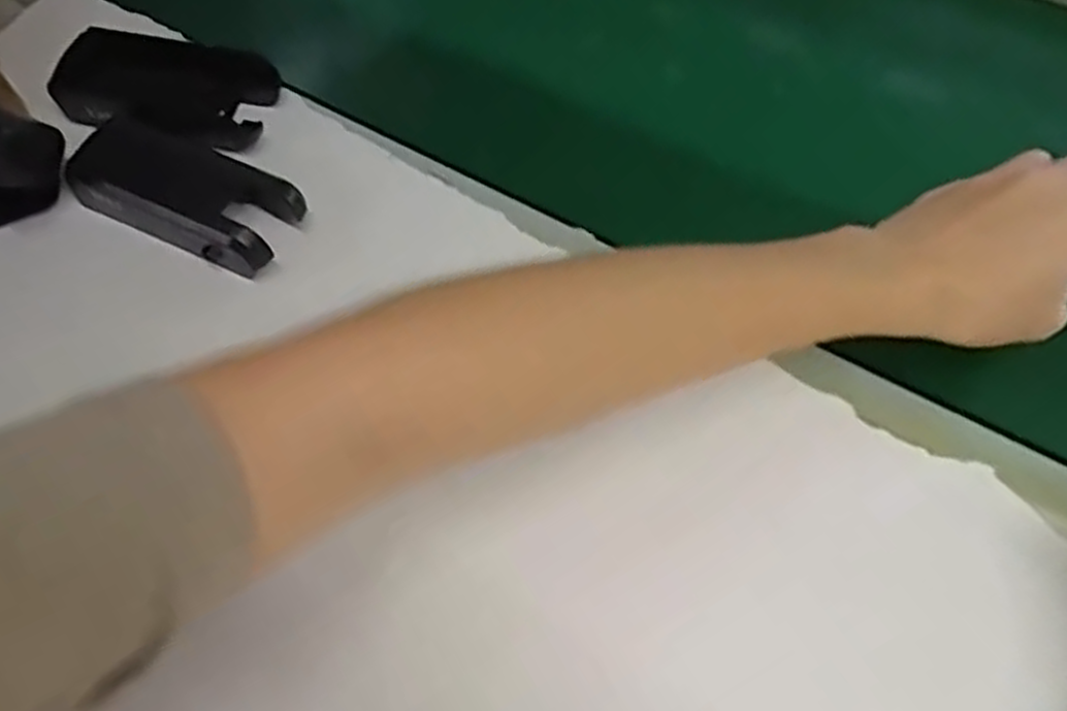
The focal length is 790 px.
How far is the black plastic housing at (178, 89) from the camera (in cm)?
41.5
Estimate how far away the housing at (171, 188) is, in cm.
37.4
